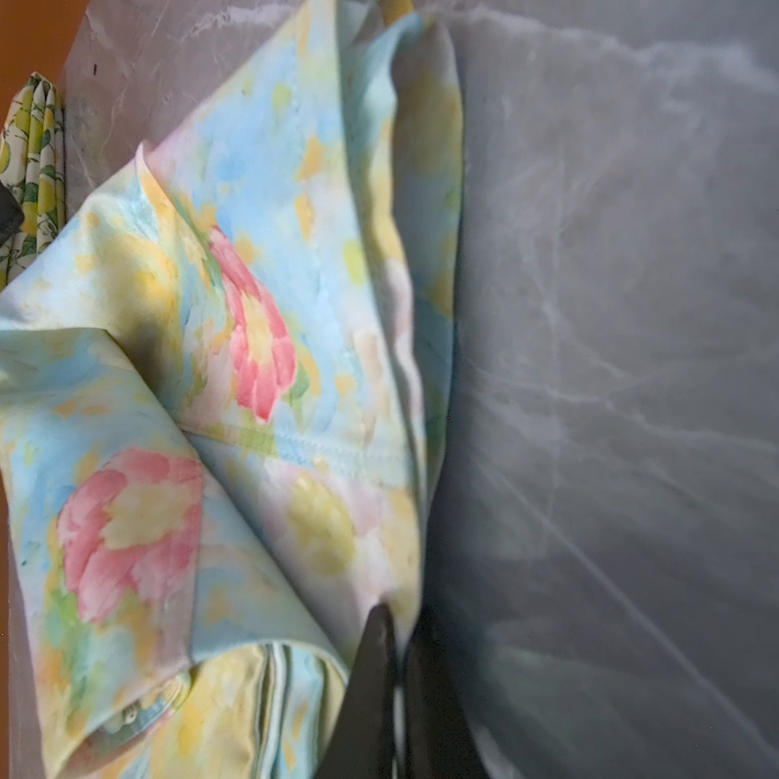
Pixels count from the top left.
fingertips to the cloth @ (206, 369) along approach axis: 6.6 cm
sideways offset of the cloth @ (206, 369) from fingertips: 6.1 cm to the left
